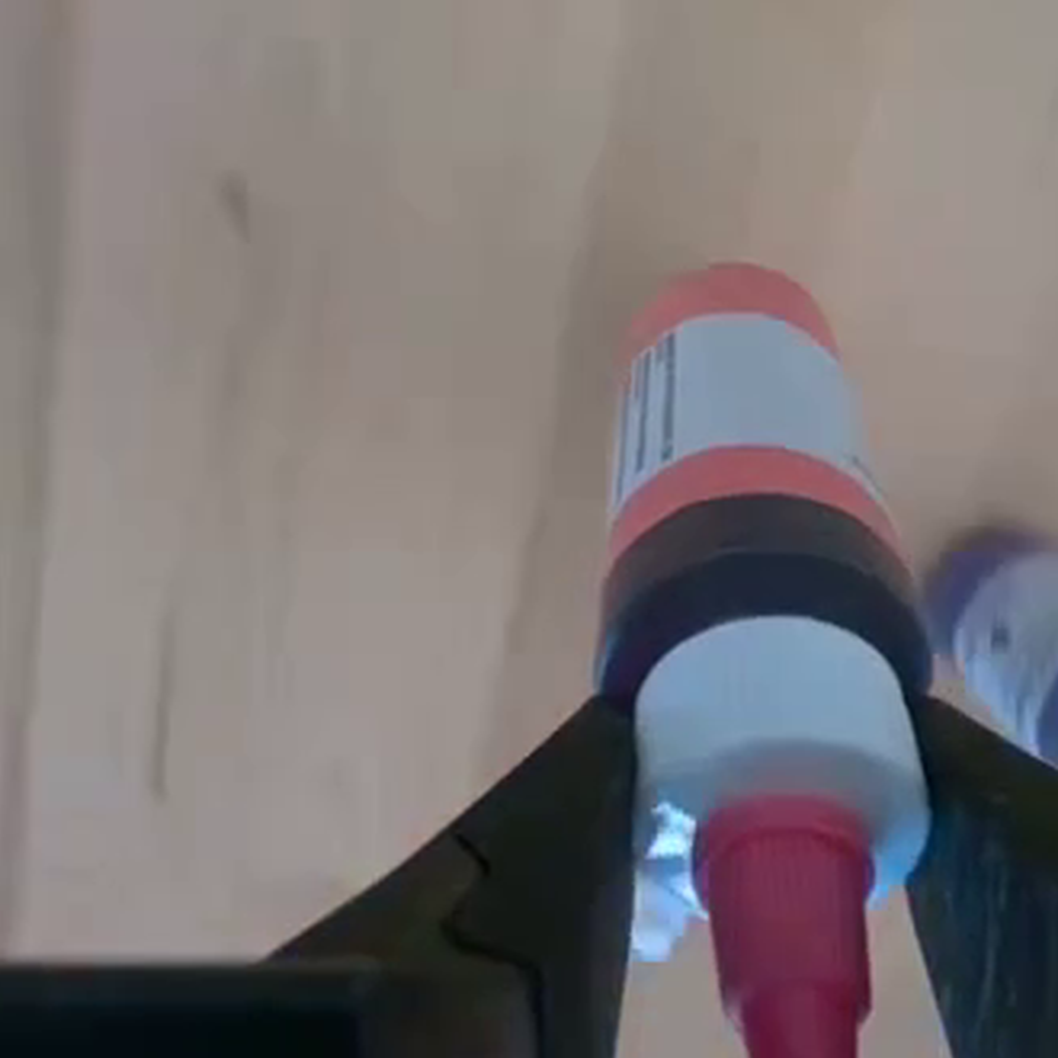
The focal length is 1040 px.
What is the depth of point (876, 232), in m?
0.202
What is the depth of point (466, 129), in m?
0.190
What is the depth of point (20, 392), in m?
0.197
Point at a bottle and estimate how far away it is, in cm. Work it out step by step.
Position in the image: (767, 658)
Edges: (603, 696), (904, 703)
Span in pixels = √((904 − 603)² + (703 − 696)²) = 301 px
Actual span ≈ 2.7 cm
Distance = focal length × actual span / span in pixels = 1040 × 2.7 / 301 = 9.3 cm
